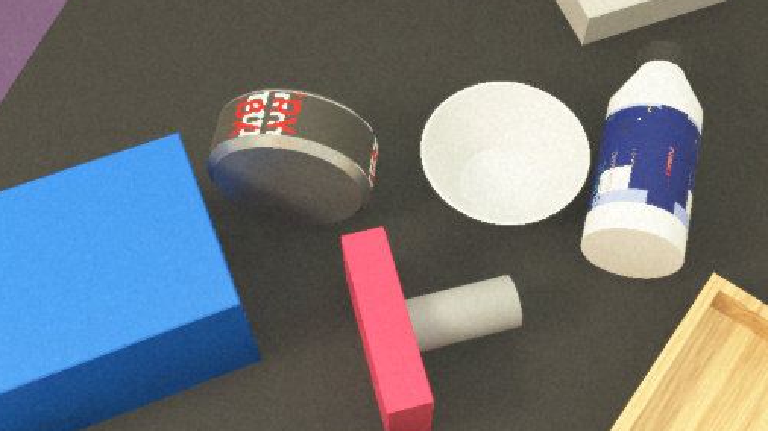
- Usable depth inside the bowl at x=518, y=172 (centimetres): 3.4
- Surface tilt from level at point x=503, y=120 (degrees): 57
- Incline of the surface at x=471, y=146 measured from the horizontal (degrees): 55
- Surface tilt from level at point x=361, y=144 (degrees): 60
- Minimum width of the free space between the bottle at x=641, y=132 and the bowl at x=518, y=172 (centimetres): 0.6
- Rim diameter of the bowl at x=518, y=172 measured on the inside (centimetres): 8.7
